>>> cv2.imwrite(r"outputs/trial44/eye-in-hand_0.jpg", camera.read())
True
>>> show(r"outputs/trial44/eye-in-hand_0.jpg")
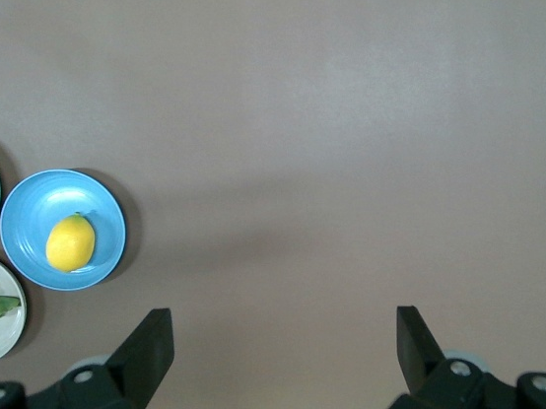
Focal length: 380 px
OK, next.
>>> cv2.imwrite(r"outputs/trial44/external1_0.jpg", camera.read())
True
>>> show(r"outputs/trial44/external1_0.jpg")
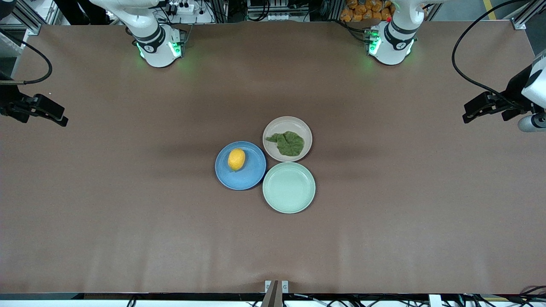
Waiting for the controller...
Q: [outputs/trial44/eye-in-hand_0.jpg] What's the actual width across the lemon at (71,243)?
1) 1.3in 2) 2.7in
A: 2
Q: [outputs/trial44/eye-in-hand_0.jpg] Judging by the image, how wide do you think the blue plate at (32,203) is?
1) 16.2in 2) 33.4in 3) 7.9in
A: 3
